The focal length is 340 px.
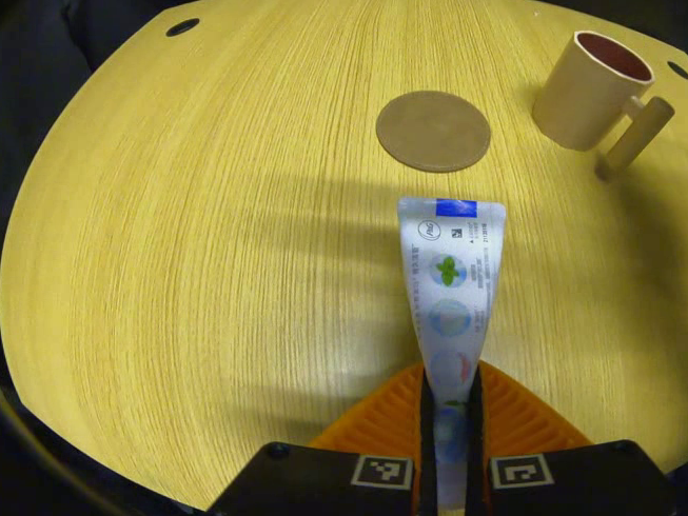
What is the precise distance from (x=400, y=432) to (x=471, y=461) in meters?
0.03

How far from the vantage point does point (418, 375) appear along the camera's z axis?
0.13 meters

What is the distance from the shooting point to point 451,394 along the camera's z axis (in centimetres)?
11.9

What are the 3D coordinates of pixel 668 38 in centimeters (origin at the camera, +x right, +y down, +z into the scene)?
(56.7, -49.0, 27.3)

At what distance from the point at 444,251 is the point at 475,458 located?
79 mm

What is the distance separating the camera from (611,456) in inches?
2.11

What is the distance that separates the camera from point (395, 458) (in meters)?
0.08

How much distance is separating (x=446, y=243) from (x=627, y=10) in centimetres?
66.8

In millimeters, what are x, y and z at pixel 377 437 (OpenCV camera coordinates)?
(6, 67, 97)

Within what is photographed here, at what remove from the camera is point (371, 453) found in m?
0.09

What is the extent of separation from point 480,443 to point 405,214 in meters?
0.09

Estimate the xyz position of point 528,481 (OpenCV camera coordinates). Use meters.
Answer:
(0.038, 0.065, 0.057)

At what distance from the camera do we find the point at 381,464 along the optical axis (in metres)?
0.08

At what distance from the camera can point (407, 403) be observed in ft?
0.38

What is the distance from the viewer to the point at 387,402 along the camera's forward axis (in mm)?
116

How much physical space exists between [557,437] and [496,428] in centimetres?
2.1

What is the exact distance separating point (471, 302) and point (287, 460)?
0.09 m

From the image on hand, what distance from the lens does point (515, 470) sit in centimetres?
6.3
